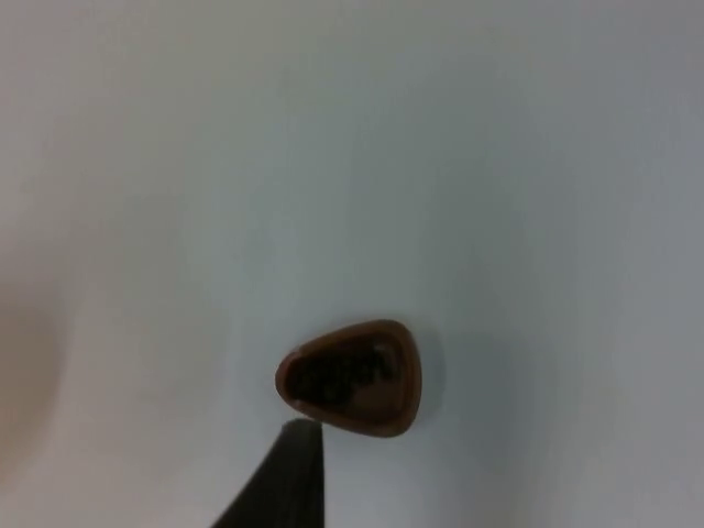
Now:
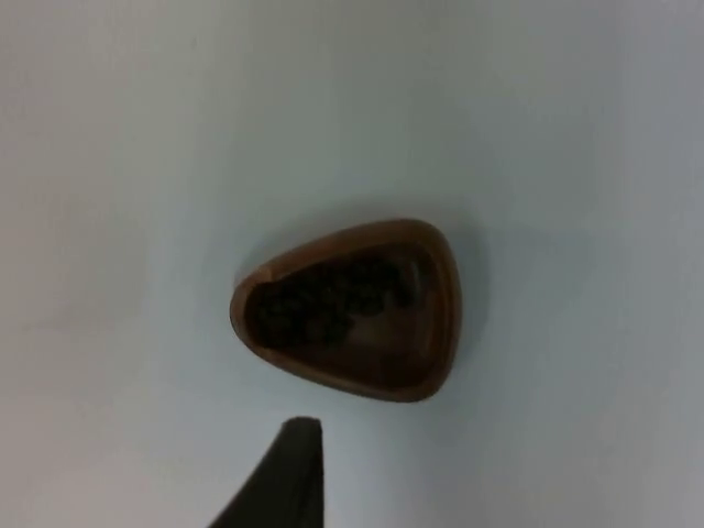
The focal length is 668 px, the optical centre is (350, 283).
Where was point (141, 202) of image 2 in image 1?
[228, 315]
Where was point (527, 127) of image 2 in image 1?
[463, 271]
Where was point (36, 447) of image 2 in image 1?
[146, 469]
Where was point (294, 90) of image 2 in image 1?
[322, 251]
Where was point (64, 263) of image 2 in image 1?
[179, 351]
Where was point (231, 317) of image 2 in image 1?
[275, 380]
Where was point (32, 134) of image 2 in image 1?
[171, 277]
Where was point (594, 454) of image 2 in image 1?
[522, 488]
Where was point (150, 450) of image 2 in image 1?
[217, 474]
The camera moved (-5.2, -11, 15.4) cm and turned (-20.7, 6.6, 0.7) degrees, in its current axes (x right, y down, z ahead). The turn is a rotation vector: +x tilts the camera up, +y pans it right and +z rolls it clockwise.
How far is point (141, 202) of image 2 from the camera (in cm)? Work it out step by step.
In image 1: (228, 315)
Lens distortion: small
Without the rotation = (228, 315) rotated by (20.7, -6.6, -0.7) degrees = (136, 66)
Disparity in y = 66 - 202 = -136 px
Pixels from centre = 66 - 283 = -217 px
Depth = (focal length * move down - pixels from centre * move ahead) / disparity = (668 * (-11) - (-217) * 15.4) / (-136) = (-7348 - (-3341.8)) / (-136) = -4006.2 / (-136) = 29.5 cm
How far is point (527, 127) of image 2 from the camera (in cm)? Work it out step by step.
In image 1: (463, 271)
Lens distortion: small
Without the rotation = (463, 271) rotated by (20.7, -6.6, -0.7) degrees = (388, 17)
Disparity in x = 388 - 527 = -139 px
Pixels from centre = 388 - 350 = 38 px
Depth = (focal length * move right - pixels from centre * move ahead) / disparity = (668 * (-5.2) - 38 * 15.4) / (-139) = (-3473.6 - 585.2) / (-139) = -4058.8 / (-139) = 29.2 cm
